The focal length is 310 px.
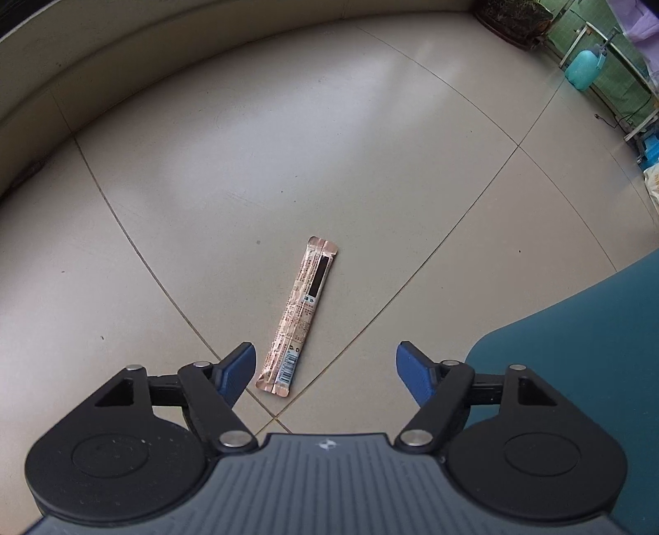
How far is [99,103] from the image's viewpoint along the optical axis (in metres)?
0.286

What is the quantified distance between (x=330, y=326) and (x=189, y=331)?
0.118 metres

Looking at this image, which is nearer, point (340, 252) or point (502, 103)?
point (340, 252)

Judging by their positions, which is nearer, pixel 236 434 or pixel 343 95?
pixel 236 434

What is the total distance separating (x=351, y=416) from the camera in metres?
0.233

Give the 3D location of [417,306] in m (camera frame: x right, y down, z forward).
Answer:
(0.084, 0.028, 0.276)

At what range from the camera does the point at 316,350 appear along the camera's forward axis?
247 mm

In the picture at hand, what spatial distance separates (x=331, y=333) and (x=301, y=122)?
0.795 feet

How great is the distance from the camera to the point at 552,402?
0.066 metres

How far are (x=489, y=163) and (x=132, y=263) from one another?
1.485ft

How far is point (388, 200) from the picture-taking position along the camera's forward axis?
1.020ft

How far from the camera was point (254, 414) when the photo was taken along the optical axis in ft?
0.722

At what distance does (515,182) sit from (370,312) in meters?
0.309

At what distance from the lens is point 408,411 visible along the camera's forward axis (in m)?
0.243

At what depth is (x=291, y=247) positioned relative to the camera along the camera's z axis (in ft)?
0.896

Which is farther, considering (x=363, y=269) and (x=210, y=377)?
(x=363, y=269)

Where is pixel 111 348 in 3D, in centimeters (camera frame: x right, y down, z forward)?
(-18.4, 6.2, 21.2)

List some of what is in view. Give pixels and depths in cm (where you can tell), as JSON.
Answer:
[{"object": "low wall ledge", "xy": [123, 61], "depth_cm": 26.8}, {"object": "teal trash bin", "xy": [576, 350]}, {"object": "long pink snack wrapper", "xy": [300, 315], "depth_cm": 25.4}]
